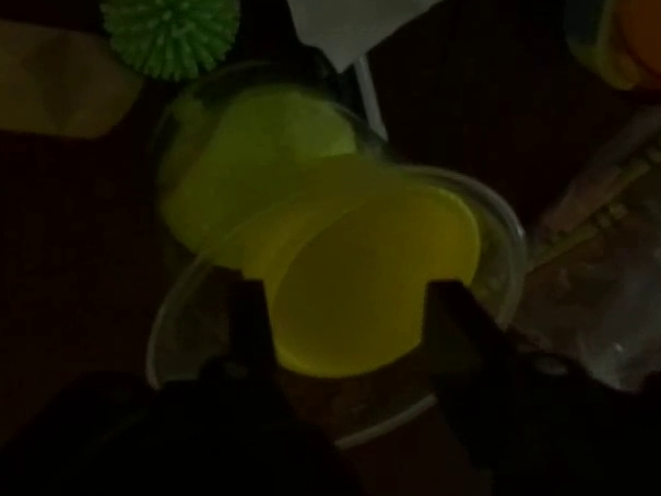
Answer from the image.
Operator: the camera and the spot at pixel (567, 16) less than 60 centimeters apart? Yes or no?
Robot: Yes.
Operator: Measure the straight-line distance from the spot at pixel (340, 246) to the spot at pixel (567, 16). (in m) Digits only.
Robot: 0.142
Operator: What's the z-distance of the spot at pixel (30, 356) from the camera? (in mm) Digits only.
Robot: 306
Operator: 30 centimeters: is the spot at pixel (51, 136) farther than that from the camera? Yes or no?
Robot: No.
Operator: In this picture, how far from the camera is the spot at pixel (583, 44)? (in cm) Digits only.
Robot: 27.8
